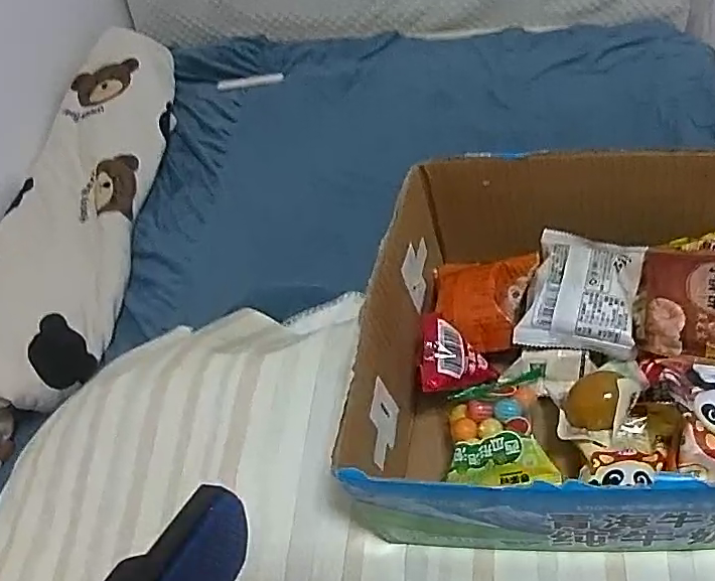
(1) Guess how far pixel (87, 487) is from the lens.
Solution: 17.2 in.
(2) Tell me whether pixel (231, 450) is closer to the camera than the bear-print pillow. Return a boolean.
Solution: True
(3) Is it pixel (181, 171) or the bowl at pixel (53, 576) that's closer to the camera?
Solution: Can't see any bowl.
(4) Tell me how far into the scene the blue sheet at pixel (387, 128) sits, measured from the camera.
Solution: 46.6 in.
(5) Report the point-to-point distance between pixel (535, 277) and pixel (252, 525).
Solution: 9.9 in.
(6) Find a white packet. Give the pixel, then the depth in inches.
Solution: (584, 291), 14.7 in
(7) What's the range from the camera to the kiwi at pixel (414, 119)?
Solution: No kiwi visible.
